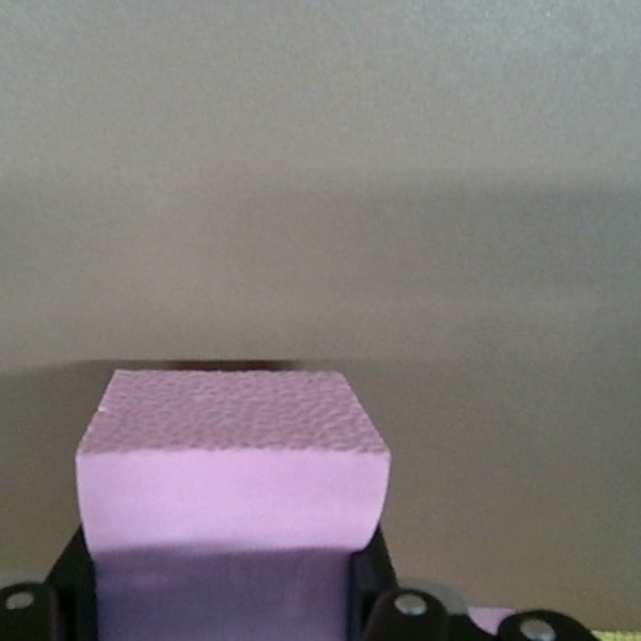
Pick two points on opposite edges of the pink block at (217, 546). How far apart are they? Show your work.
Actual size ≈ 5.4 cm
Endpoints: (89, 546), (364, 546)
Size in pixels = 364 − 89 = 275 px
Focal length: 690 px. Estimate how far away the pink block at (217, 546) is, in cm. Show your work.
Distance from the camera = focal length × actual size ÷ size in pixels = 690 × 5.4 ÷ 275 = 13.5 cm
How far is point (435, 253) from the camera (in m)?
0.199
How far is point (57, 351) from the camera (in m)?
0.197
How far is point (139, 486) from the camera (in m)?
0.127
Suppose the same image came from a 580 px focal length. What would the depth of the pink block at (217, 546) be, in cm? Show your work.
Distance from the camera = focal length × actual size ÷ size in pixels = 580 × 5.4 ÷ 275 = 11.4 cm
